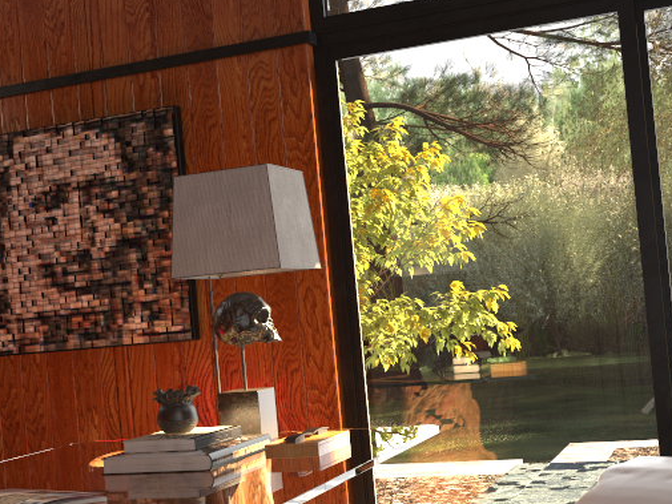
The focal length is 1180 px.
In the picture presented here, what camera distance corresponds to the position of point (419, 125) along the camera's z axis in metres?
4.18

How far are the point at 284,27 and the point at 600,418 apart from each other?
5.75ft

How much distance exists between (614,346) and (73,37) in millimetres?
2319

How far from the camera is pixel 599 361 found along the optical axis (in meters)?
3.97

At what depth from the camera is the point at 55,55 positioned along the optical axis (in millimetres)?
4566

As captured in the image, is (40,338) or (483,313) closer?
(483,313)

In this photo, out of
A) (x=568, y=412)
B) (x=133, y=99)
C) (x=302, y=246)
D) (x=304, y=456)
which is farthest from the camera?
(x=133, y=99)

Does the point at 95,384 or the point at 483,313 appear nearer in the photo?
the point at 483,313

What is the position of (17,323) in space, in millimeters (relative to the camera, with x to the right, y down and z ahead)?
(-1239, 279, 4524)

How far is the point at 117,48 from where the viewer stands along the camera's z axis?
4.48 metres

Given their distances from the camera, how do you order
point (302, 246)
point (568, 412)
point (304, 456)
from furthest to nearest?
1. point (568, 412)
2. point (302, 246)
3. point (304, 456)

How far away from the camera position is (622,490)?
2.71 meters

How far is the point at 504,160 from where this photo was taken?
409 centimetres

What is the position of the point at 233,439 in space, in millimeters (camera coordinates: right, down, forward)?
(-253, 463, 2888)

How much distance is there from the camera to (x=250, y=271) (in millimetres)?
3387

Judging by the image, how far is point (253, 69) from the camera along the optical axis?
169 inches

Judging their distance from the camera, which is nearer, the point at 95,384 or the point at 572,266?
the point at 572,266

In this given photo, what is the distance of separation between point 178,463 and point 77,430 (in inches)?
77.7

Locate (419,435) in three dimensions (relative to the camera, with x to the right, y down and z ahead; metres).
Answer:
(0.21, 0.47, 3.00)

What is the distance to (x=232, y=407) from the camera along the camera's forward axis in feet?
10.4

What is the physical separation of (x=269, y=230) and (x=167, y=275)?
1.36 m

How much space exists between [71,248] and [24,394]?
634mm

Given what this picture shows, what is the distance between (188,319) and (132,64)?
39.1 inches
